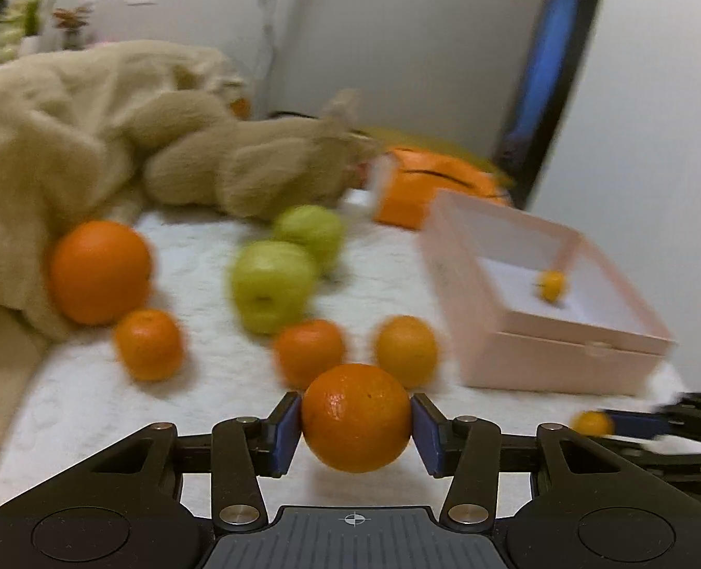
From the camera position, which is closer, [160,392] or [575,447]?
[575,447]

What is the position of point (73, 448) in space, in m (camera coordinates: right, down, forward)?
(-0.143, 0.081, 0.148)

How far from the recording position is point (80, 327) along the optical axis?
0.21 metres

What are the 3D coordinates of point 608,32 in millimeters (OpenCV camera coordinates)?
(647, -654, 660)

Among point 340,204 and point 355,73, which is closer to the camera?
point 340,204

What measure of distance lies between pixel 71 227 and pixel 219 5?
1.79m

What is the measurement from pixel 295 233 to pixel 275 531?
241 millimetres

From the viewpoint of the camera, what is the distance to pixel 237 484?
0.221 ft

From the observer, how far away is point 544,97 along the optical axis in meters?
2.37

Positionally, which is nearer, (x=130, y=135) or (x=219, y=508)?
(x=219, y=508)

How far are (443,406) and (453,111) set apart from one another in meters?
1.92

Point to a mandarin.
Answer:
(357, 410)

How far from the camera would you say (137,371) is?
0.19 meters

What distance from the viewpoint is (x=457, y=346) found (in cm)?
26.8

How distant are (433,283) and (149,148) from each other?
11.84 inches

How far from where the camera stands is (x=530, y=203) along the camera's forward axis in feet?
3.38

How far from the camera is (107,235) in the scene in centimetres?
20.7

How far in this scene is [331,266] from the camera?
0.31 m
